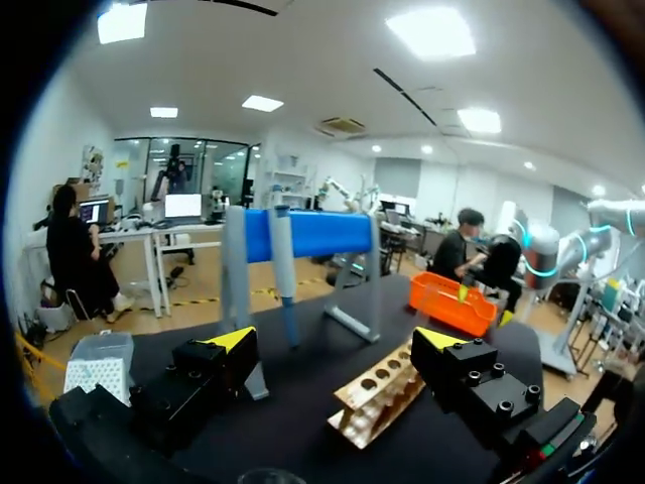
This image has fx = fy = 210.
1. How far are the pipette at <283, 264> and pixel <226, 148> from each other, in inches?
238.7 in.
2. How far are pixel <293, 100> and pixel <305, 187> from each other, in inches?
96.1 in.
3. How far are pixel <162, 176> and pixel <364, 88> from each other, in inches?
116.4 in.
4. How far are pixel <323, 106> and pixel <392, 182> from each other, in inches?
138.5 in.
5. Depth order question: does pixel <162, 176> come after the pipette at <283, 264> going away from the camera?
Yes.
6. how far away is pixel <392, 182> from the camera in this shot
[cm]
594.6 cm.
